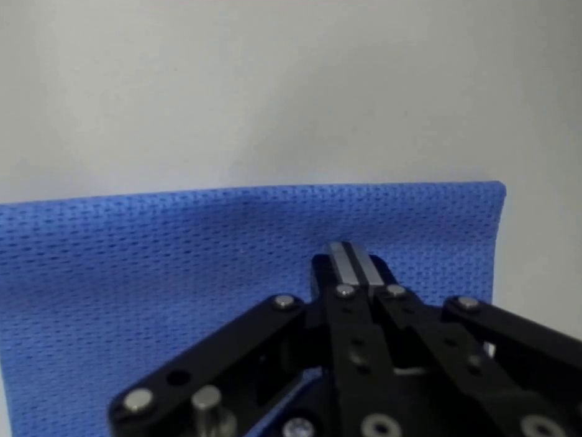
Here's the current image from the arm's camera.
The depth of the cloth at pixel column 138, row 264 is 6 inches.
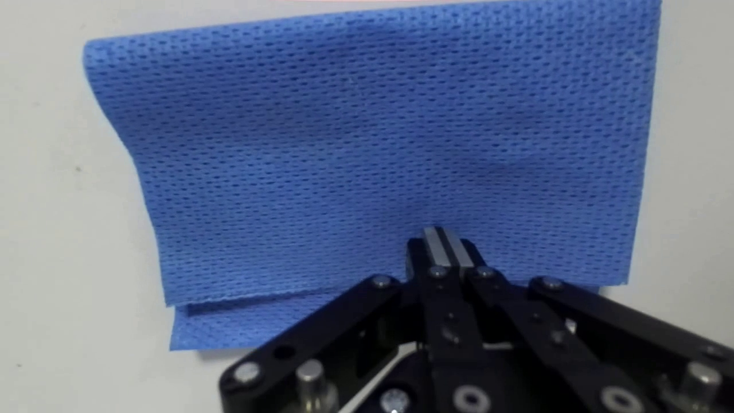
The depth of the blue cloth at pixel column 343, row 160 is 6 inches.
